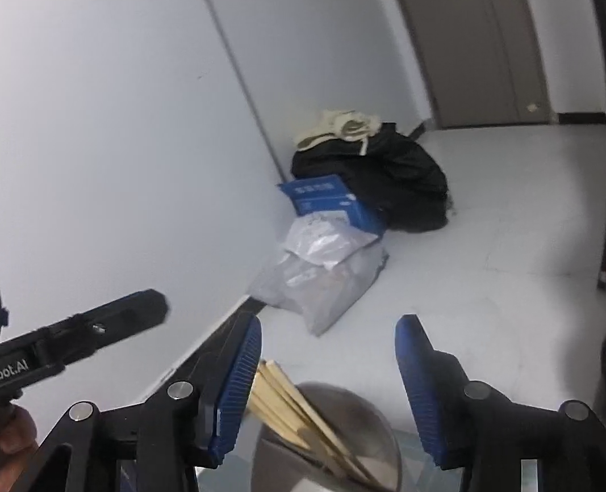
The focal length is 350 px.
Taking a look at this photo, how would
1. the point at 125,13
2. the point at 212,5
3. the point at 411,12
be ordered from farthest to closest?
the point at 411,12
the point at 212,5
the point at 125,13

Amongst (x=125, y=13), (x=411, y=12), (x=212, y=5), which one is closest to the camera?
(x=125, y=13)

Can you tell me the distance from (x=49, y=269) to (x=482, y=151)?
202.2 centimetres

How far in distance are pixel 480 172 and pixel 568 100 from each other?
0.899 metres

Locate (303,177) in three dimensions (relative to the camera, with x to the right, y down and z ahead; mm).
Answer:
(-1, -252, 1282)

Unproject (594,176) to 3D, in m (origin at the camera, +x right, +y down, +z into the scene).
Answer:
(1.280, -0.296, 1.122)

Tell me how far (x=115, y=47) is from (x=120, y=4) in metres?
0.159

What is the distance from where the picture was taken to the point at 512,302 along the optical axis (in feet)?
2.846

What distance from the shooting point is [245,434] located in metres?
0.382

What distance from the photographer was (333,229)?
4.089ft

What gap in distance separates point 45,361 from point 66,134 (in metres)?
0.938

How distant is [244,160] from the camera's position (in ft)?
4.042

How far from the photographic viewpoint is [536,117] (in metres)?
1.750

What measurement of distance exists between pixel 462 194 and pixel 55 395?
5.700ft

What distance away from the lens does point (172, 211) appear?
1.047 meters

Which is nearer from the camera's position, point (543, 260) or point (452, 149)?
point (543, 260)

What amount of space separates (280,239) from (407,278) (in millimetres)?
519

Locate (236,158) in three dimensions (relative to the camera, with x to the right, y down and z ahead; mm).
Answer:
(-239, -310, 1205)

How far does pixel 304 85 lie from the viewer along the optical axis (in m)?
1.412

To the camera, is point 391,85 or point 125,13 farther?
point 391,85

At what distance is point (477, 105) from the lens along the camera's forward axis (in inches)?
78.24

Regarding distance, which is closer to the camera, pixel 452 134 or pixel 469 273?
pixel 469 273

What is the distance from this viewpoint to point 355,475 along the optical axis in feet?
0.565
